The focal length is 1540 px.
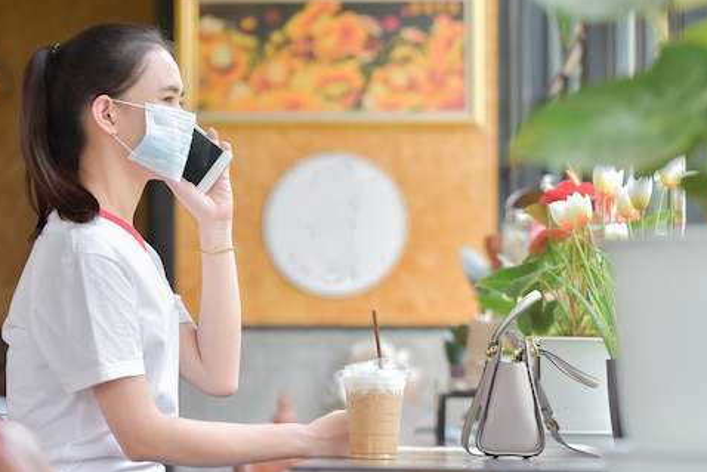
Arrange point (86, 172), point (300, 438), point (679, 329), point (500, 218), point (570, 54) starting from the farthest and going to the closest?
point (500, 218) > point (570, 54) > point (86, 172) > point (300, 438) > point (679, 329)

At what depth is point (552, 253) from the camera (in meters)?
2.14

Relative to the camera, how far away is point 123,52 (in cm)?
219

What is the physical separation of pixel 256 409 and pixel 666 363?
559 centimetres

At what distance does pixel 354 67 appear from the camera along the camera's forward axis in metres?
6.56

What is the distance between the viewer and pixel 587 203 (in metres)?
2.04

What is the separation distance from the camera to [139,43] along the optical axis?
2197mm

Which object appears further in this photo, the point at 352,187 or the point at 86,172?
the point at 352,187

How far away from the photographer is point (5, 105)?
31.8ft

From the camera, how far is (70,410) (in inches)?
74.4

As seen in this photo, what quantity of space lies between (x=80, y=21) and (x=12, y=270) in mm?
1633

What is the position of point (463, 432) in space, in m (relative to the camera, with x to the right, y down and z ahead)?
(0.14, 0.25, 1.92)

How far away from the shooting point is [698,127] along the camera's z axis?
96cm

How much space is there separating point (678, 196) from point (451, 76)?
448 cm

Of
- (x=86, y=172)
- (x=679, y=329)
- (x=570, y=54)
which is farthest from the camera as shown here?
(x=570, y=54)

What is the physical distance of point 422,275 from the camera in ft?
21.5

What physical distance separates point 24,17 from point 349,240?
401cm

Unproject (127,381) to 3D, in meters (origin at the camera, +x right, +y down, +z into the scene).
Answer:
(-0.27, 0.17, 1.82)

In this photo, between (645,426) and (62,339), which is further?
(62,339)

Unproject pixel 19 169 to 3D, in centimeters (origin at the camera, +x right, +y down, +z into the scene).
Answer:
(-212, -42, 974)

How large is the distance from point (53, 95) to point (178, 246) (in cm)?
441

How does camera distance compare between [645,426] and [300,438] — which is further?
[300,438]

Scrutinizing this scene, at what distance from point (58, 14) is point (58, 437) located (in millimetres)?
8144
